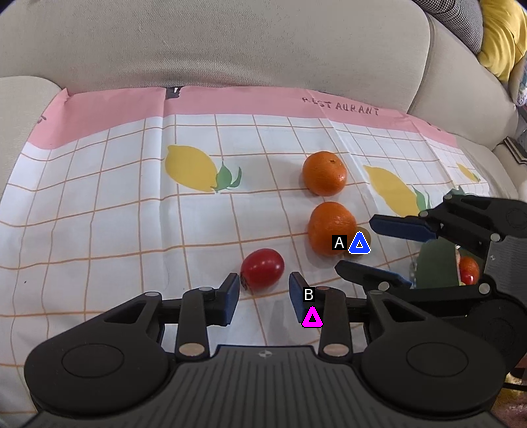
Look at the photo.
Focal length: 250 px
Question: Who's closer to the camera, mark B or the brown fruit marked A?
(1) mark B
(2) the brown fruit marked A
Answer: 1

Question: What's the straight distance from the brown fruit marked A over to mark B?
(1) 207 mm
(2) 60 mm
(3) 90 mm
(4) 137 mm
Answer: 4

